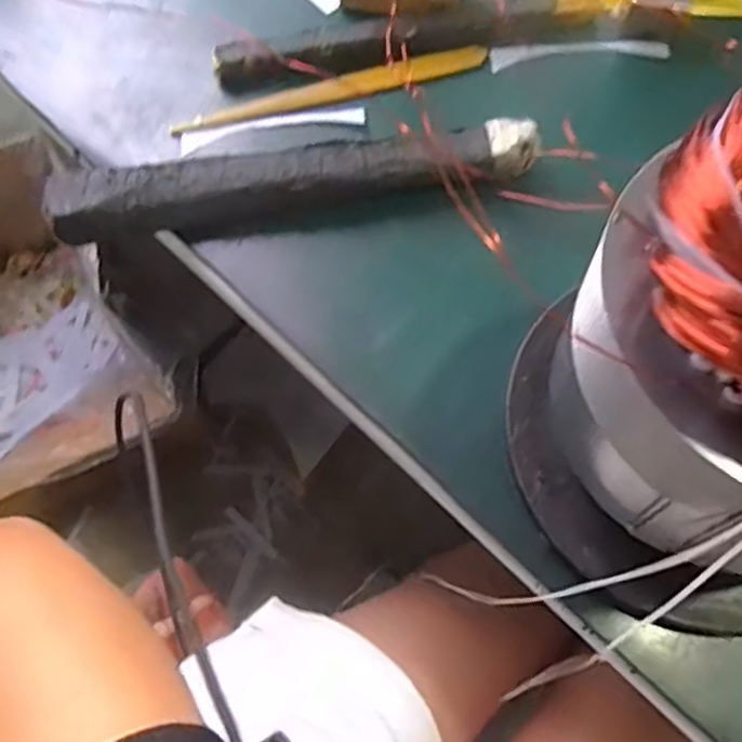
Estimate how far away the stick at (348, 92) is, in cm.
48.7
